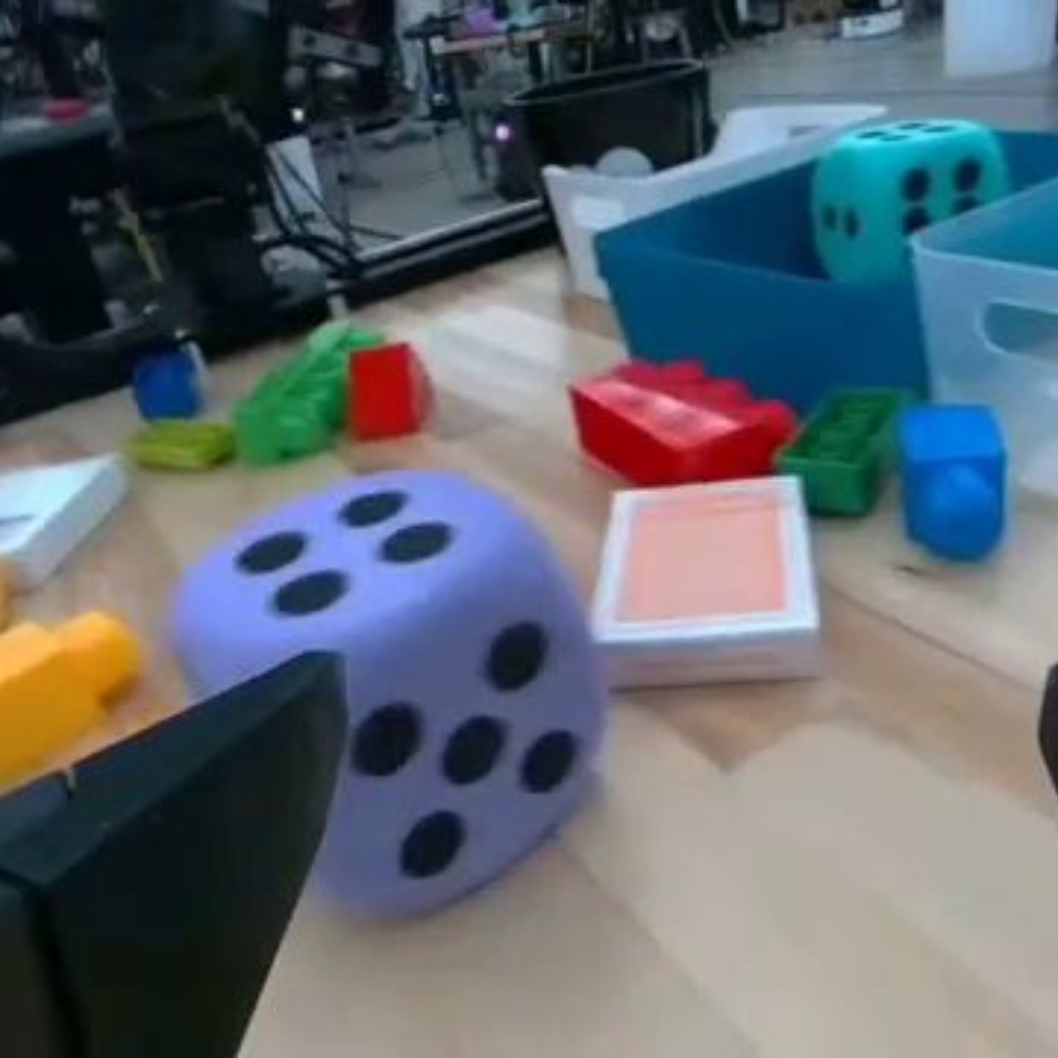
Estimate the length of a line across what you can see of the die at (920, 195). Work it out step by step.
True size ≈ 10.4 cm
Edges: (813, 213), (1007, 181)
Size in the image = √((1007 − 813)² + (213 − 181)²) = 197 px
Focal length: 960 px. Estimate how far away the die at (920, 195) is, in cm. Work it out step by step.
Distance from the camera = focal length × true size / size in the image = 960 × 10.4 / 197 = 50.7 cm
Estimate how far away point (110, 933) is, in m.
0.065
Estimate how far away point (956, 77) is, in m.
4.866
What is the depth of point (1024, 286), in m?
0.305
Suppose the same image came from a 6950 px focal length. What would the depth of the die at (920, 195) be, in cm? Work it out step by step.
Distance from the camera = focal length × true size / size in the image = 6950 × 10.4 / 197 = 366.9 cm
